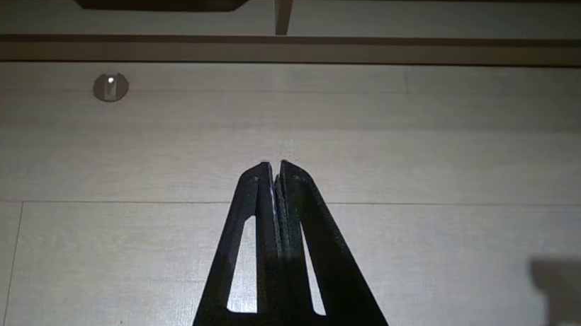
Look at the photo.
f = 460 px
[INFO] distance between pixel x=183, y=39 and the shoe shelf at x=416, y=16: 36.7 cm
[INFO] 3D distance between pixel x=433, y=143 and pixel x=541, y=288: 26.5 cm
[INFO] pixel x=127, y=263 ↔ pixel x=92, y=158 distance: 17.8 cm
[INFO] the shoe shelf at x=416, y=16 distance from viewpoint: 77.0 cm
[INFO] nearer of pixel x=127, y=263 and pixel x=433, y=143: Pixel x=127, y=263
[INFO] pixel x=310, y=104–pixel x=7, y=101 distance: 49.8 cm
